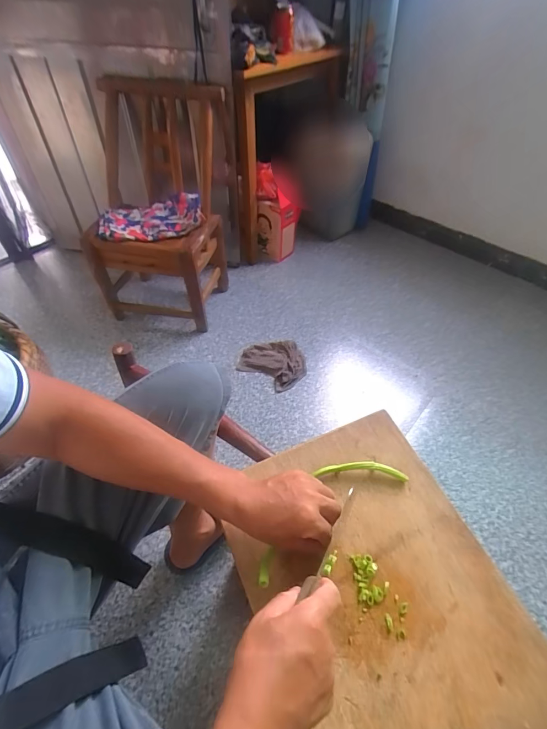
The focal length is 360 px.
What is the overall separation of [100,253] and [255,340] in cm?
52.9

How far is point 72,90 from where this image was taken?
1007mm

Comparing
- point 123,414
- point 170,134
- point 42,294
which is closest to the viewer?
point 123,414

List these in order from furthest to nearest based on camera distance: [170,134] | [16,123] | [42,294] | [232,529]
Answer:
[42,294], [16,123], [170,134], [232,529]

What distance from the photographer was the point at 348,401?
1071 millimetres

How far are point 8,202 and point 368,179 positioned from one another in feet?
4.668

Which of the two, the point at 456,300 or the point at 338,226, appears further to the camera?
the point at 338,226

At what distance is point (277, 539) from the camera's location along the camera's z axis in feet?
1.316

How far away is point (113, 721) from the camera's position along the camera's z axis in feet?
1.063

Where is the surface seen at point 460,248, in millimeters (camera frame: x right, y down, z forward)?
(820, -510, 1585)

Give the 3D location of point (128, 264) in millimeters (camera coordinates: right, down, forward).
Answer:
(-427, -294, 1060)

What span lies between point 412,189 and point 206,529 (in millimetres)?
1568

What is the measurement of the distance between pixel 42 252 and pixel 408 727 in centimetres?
168.3

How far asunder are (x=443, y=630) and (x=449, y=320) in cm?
113.1

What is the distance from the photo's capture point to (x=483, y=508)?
2.910 ft

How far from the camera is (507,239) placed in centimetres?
155.2

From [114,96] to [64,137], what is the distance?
294 millimetres

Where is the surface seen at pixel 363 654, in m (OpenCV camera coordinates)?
(0.100, 0.321, 0.399)

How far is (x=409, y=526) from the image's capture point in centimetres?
47.9

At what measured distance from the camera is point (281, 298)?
1.335m

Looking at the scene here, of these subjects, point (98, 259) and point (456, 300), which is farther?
point (456, 300)

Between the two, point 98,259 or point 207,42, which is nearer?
point 207,42

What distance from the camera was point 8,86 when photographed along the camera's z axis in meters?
1.038
